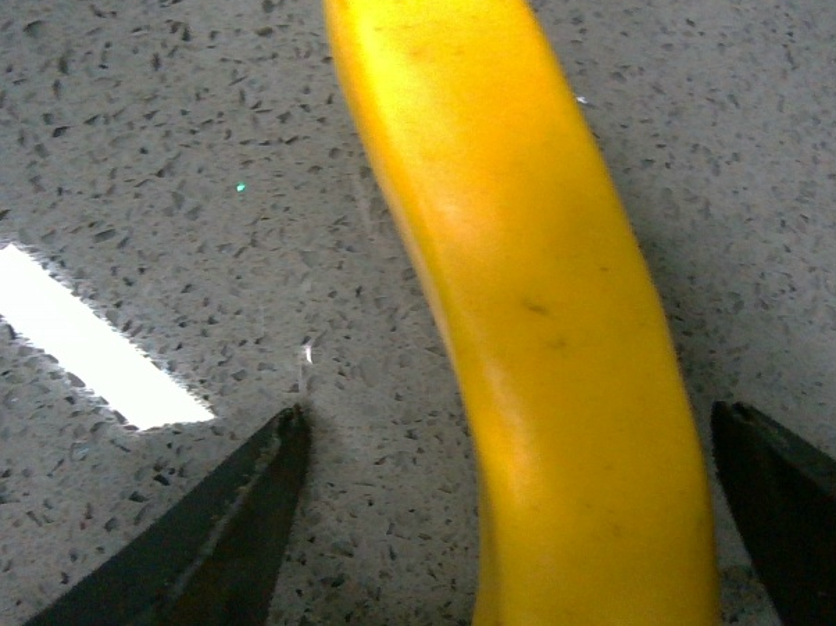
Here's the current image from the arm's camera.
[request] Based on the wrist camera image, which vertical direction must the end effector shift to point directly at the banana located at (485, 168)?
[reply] up
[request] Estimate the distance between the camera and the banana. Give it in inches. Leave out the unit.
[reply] 3.1
